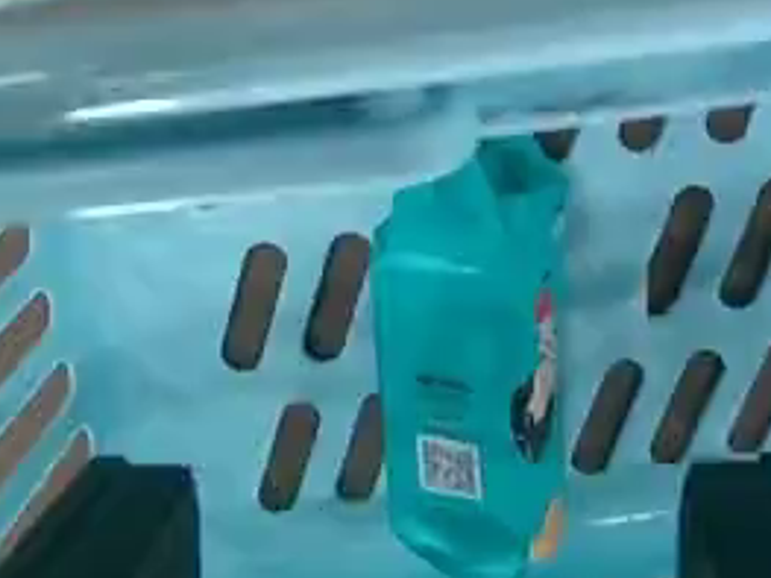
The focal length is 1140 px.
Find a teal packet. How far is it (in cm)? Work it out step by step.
Location: (467, 244)
Edge pixels: (378, 363), (557, 365)
Apparent span = √((557 − 378)² + (365 − 363)²) = 179 px
True span ≈ 4.0 cm
Depth = focal length × true span / apparent span = 1140 × 4.0 / 179 = 25.5 cm
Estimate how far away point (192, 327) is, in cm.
29.2
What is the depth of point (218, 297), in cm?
29.0
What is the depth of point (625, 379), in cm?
30.4
